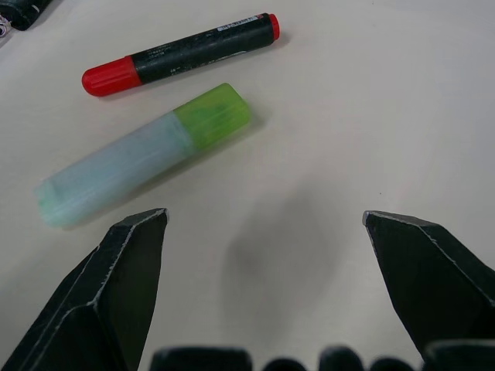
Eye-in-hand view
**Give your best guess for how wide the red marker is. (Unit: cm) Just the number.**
1.8

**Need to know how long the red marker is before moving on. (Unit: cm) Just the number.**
12.3

